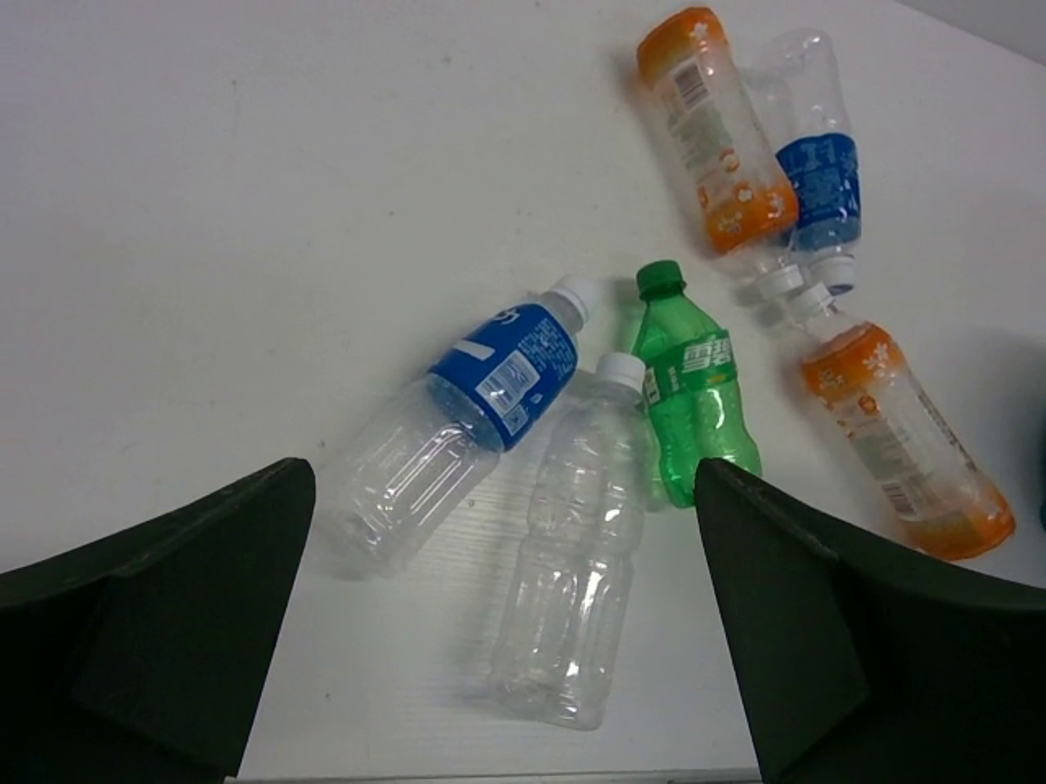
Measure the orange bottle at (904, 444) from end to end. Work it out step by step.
True size ~ 21.2 cm
Edge pixels: (800, 295), (980, 552)
Apparent size = sqrt((980 - 800)**2 + (552 - 295)**2) = 314 px
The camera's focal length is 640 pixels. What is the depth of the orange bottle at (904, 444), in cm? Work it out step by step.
Distance from the camera = focal length * true size / apparent size = 640 * 21.2 / 314 = 43.2 cm
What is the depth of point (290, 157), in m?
0.382
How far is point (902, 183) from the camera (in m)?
0.563
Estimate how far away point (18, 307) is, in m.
0.317
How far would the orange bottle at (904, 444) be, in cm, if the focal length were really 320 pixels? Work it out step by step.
Distance from the camera = focal length * true size / apparent size = 320 * 21.2 / 314 = 21.6 cm
